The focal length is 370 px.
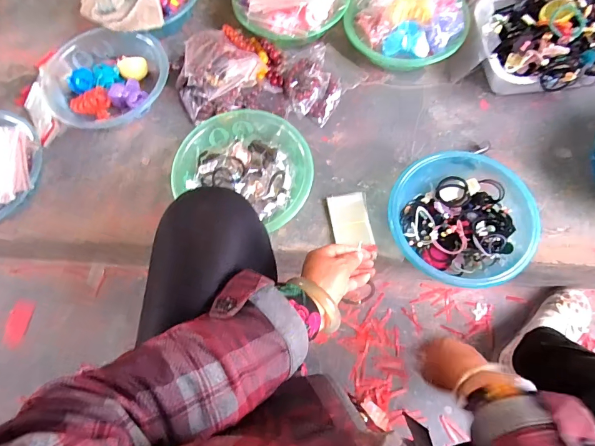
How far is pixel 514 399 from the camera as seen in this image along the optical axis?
33.9 centimetres

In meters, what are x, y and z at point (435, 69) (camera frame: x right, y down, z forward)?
(0.285, -0.317, 0.755)

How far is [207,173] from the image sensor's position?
25.21 inches

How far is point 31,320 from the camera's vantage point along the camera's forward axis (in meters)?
0.80

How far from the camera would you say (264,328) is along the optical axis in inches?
13.59

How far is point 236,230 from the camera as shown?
41.9cm

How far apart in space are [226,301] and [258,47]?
0.56 m

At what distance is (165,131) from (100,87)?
13.9 cm

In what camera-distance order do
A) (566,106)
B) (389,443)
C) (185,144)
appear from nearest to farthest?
(389,443)
(185,144)
(566,106)

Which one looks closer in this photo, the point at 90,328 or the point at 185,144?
the point at 185,144

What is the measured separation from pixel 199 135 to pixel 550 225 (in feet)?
2.10

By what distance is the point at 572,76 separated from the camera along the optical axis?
63.2cm

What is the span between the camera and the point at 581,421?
315 mm

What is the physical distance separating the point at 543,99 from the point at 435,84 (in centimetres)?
21.2

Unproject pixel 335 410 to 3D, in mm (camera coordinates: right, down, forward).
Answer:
(37, 183, 356)

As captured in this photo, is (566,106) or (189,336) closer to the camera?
(189,336)

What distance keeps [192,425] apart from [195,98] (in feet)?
1.98

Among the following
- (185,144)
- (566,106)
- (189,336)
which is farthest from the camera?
(566,106)

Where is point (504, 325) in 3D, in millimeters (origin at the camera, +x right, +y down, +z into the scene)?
(446, 222, 789)

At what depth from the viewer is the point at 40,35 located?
866 millimetres

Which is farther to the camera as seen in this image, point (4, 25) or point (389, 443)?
point (4, 25)

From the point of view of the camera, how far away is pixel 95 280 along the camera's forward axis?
2.717 feet

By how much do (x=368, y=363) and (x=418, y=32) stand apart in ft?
2.13
